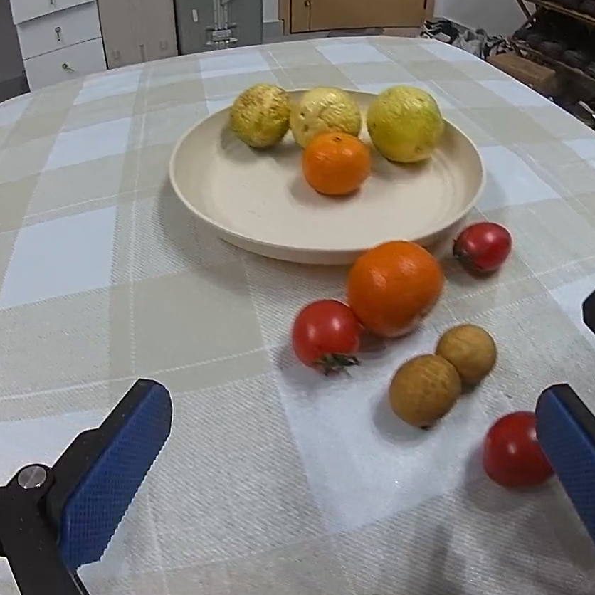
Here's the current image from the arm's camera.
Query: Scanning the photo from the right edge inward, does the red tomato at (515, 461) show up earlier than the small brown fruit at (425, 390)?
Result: yes
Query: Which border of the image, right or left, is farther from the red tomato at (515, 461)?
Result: left
